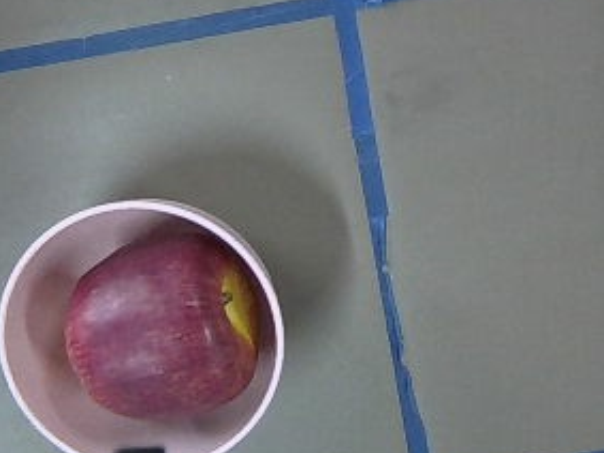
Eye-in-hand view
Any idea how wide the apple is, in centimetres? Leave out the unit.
7.8
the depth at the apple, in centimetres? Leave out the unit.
39.9
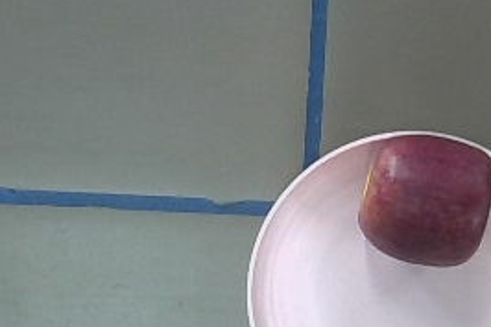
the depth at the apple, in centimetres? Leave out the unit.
46.5
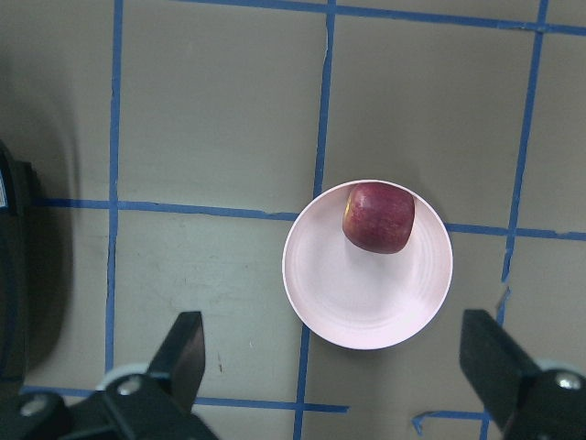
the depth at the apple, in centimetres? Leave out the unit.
43.5
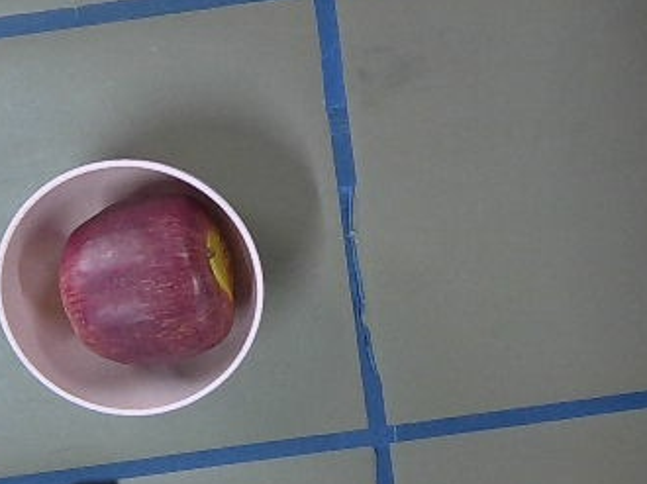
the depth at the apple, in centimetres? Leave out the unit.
39.2
